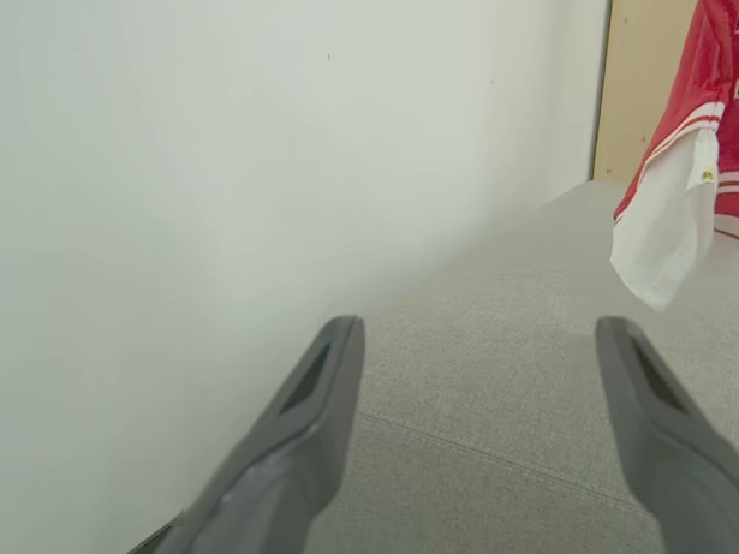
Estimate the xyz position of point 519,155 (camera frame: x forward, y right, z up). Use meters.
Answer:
(1.489, 0.390, 0.320)

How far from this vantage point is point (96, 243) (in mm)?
677

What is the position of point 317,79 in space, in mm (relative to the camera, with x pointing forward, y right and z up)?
(874, -71, 284)

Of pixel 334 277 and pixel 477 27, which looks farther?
pixel 477 27

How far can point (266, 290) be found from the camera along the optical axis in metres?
0.881

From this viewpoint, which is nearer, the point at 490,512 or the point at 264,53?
the point at 490,512

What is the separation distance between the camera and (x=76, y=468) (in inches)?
27.88

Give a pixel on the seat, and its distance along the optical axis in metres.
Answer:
[508, 395], 0.476 metres

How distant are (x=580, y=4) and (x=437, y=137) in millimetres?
822

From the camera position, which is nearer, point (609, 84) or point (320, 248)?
point (320, 248)

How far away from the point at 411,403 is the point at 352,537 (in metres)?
0.130

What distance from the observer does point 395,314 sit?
2.083 feet

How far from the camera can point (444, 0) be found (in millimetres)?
1083

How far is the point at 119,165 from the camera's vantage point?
67.6cm

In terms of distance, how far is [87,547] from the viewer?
738mm

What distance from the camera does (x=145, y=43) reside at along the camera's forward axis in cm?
67.1

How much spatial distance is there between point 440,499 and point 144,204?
470 millimetres

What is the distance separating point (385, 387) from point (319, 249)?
0.461 meters
